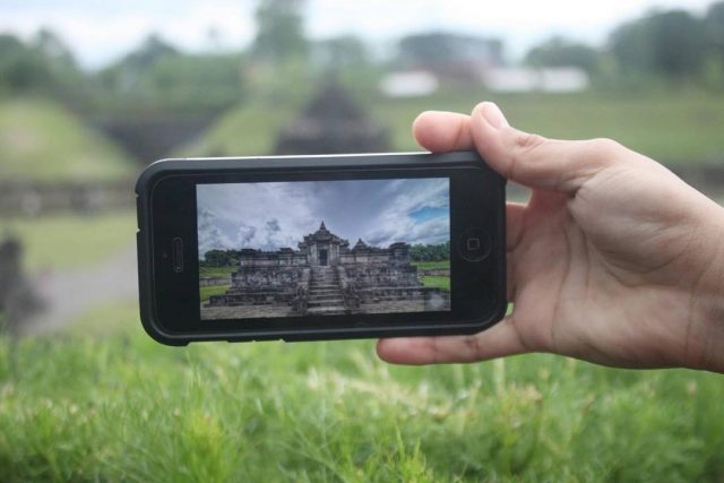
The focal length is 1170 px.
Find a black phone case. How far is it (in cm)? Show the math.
Location: (306, 165)
Endpoints: (136, 236), (502, 240)
Size in the image = sqrt((502 - 136)**2 + (240 - 236)**2) = 366 px
Real size ~ 12.8 cm
Distance = focal length * real size / size in the image = 1170 * 12.8 / 366 = 40.9 cm
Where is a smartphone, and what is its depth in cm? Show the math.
Location: (319, 247)
Endpoints: (139, 250), (502, 243)
Size in the image = sqrt((502 - 139)**2 + (250 - 243)**2) = 363 px
Real size ~ 12.8 cm
Distance = focal length * real size / size in the image = 1170 * 12.8 / 363 = 41.3 cm
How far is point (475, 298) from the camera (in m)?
0.425
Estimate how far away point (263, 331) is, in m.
0.411
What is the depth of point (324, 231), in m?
0.410
